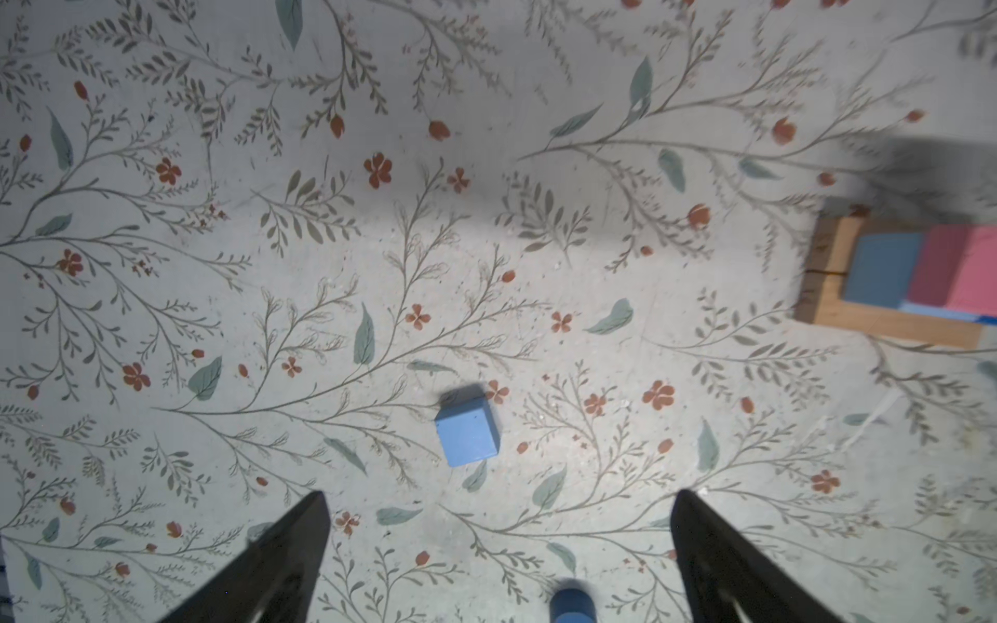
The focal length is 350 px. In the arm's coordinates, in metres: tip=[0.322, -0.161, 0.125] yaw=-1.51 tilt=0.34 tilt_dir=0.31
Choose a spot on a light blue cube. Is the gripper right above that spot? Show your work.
Light blue cube: at (466, 431)
Spot straight below the gripper: (512, 376)
Offset right in the picture ≈ -0.026 m
Offset up in the picture ≈ -0.026 m
Picture right, in the arm's axes = (cos(yaw), sin(yaw)) = (cos(-1.51), sin(-1.51)) = (0.061, -0.998)
Picture up, in the arm's axes = (-sin(yaw), cos(yaw)) = (0.998, 0.061)
Move = offset right · picture right + offset up · picture up = -0.026 · (0.061, -0.998) + (-0.026) · (0.998, 0.061) = (-0.028, 0.024) m
New position = tip + move = (0.322, -0.161) + (-0.028, 0.024) = (0.294, -0.137) m
Length of the move = √((-0.028)² + 0.024²) = 0.037 m
Lined up (within 0.02 m)? 0.037 ≥ 0.02, so no
